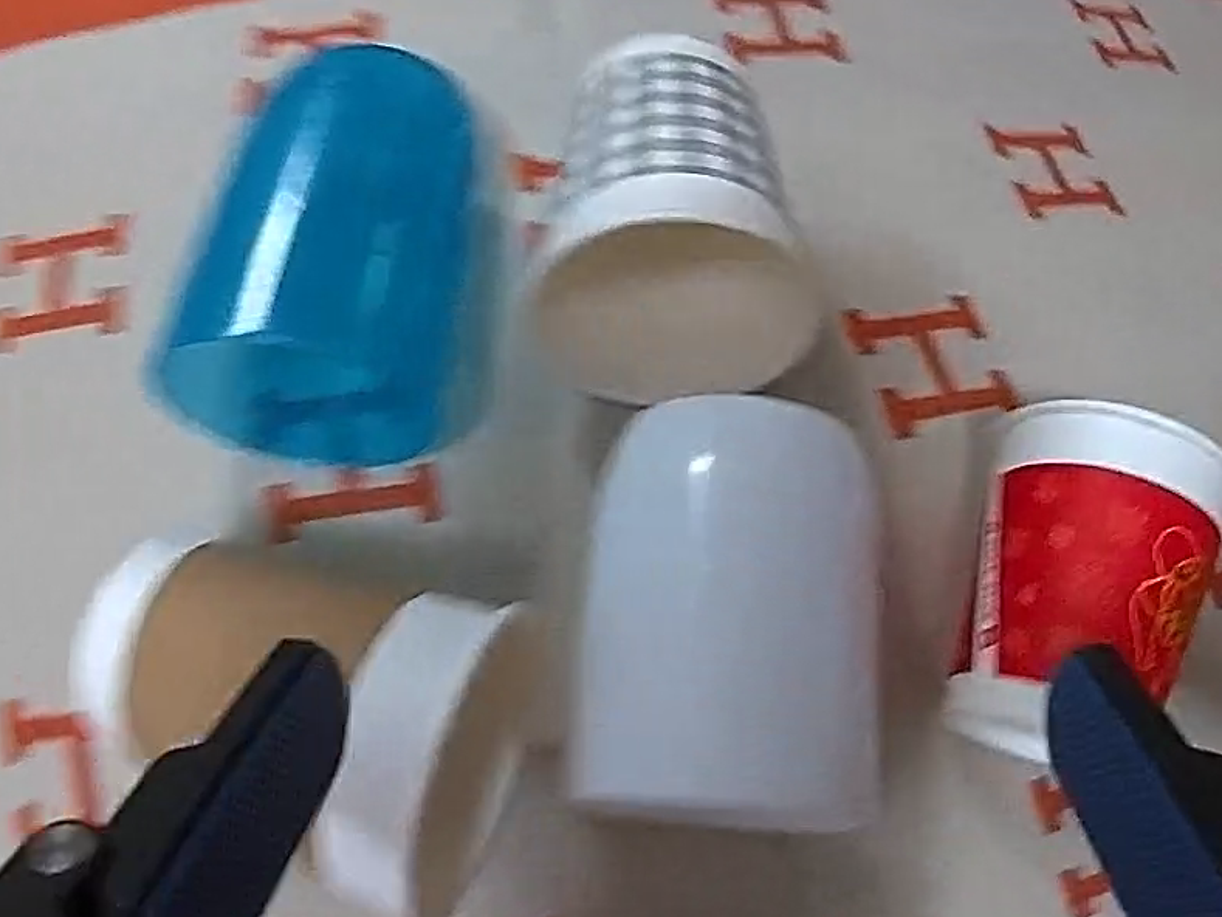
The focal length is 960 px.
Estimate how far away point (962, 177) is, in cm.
31.8
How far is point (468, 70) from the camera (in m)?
0.305
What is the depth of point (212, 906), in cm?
7.3
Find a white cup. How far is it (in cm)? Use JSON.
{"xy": [728, 621], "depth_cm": 18.0}
